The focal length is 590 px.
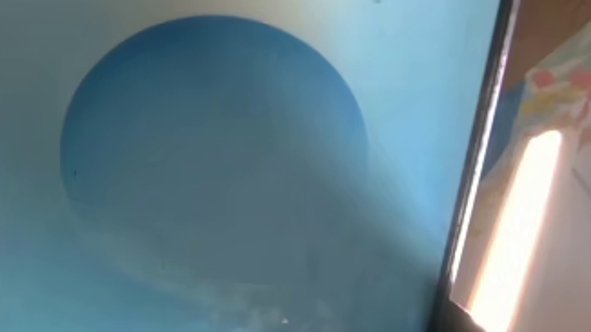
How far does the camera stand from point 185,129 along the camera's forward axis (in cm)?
7.3

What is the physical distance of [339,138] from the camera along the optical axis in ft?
0.26

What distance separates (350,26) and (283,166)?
0.78 inches

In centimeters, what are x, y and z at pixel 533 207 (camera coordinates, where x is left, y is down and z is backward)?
(-87.6, 14.8, -236.4)

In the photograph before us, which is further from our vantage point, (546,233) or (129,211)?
(546,233)

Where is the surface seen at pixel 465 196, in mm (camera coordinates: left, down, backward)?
(-22, 4, -84)

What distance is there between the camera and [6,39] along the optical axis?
6.4cm

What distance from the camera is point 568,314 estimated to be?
2.54 m

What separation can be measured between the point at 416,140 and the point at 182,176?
31mm

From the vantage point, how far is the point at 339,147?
7.8 cm

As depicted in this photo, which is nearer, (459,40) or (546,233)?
(459,40)

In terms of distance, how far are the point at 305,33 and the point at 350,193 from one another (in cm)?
2.3

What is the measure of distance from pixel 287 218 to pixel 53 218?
0.03 m

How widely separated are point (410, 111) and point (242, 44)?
0.02m

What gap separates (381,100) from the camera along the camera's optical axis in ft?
0.25

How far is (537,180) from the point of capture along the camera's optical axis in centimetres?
239.6

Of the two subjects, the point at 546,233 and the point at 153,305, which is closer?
the point at 153,305

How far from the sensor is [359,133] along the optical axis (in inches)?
3.07

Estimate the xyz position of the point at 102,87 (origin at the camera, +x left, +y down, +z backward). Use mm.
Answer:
(24, -10, -69)

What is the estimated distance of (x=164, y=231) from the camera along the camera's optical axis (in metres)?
0.08
